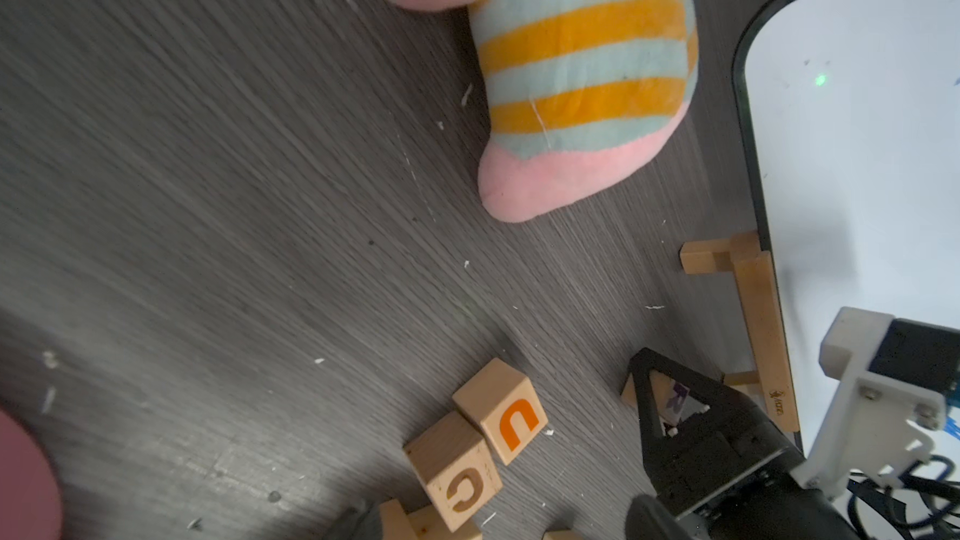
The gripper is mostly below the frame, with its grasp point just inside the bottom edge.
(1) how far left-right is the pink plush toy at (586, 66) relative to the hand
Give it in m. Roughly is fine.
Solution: right by 0.03
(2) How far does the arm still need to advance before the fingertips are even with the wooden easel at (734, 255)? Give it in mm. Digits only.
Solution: 156
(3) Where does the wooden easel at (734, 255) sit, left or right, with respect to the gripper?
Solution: right
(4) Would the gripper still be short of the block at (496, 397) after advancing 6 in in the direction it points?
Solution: No.
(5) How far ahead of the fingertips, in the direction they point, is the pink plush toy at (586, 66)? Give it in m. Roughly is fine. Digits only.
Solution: 0.06
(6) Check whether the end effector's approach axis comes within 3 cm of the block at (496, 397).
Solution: Yes.
